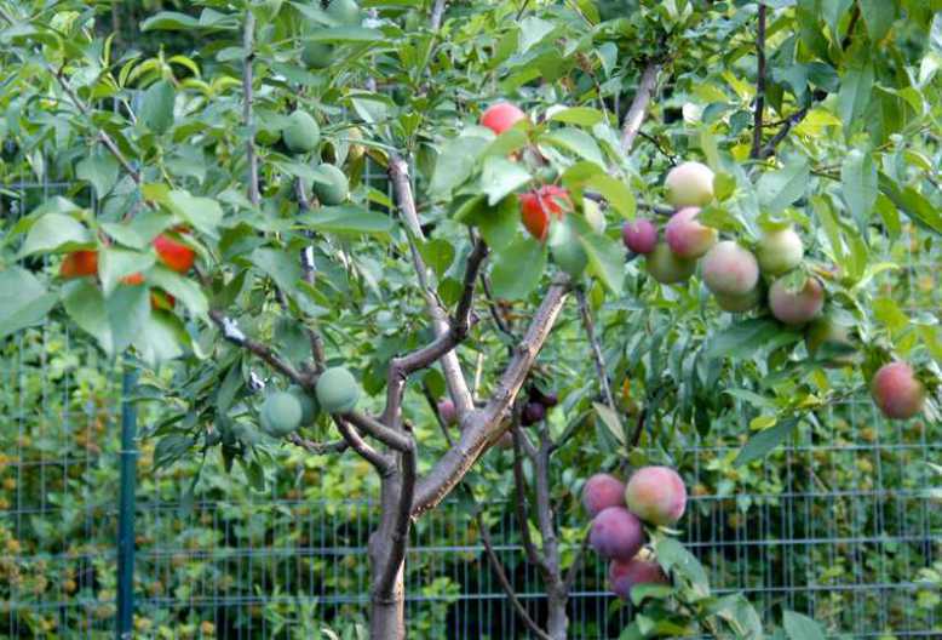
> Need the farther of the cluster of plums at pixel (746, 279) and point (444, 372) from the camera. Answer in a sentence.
Of the cluster of plums at pixel (746, 279) and point (444, 372), the one with the larger depth is point (444, 372).
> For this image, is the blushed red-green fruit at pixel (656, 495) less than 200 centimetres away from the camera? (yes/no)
Yes
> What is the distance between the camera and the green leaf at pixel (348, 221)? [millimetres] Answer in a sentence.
The green leaf at pixel (348, 221) is at a depth of 1624 millimetres.
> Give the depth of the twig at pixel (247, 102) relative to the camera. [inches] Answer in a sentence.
The camera is separated from the twig at pixel (247, 102) by 66.7 inches.
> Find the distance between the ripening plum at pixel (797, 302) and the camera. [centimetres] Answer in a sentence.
The camera is separated from the ripening plum at pixel (797, 302) by 154.6 centimetres.
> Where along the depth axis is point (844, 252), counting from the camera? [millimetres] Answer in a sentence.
The camera sees point (844, 252) at a depth of 1589 millimetres.
